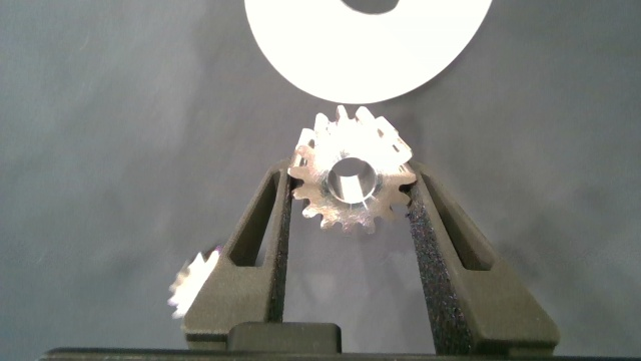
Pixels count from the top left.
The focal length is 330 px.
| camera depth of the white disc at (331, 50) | 19 cm |
